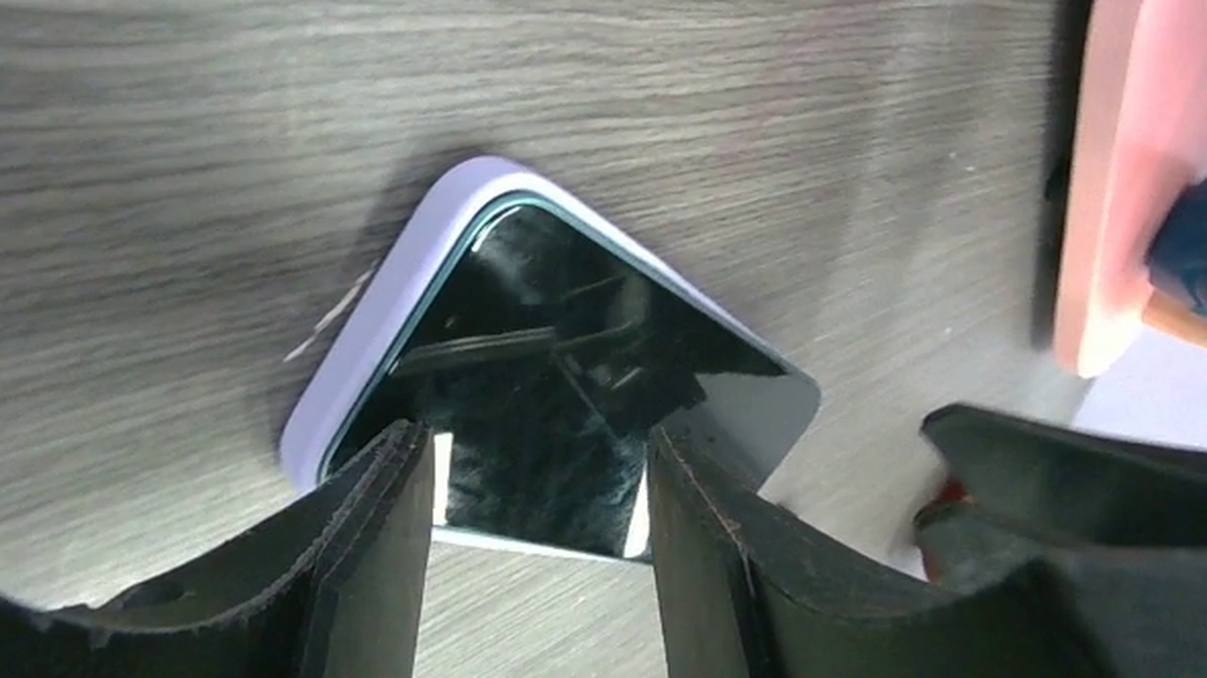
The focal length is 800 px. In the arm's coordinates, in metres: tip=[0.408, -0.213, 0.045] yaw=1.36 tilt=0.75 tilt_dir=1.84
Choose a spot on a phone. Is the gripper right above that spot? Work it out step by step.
Phone: pixel (519, 327)
Spot straight below the gripper: (490, 403)
Error right in the picture ≈ 0.007 m
Error up in the picture ≈ 0.016 m
Picture right, in the arm's axes = (cos(yaw), sin(yaw)) = (cos(1.36), sin(1.36)) = (0.209, 0.978)
Picture up, in the arm's axes = (-sin(yaw), cos(yaw)) = (-0.978, 0.209)
Move = error right × picture right + error up × picture up = 0.007 × (0.209, 0.978) + 0.016 × (-0.978, 0.209) = (-0.014, 0.010) m
New position = tip + move = (0.408, -0.213) + (-0.014, 0.010) = (0.394, -0.203) m
Length of the move = √((-0.014)² + 0.010²) = 0.017 m
Lined up (within 0.02 m)? 0.017 < 0.02, so yes
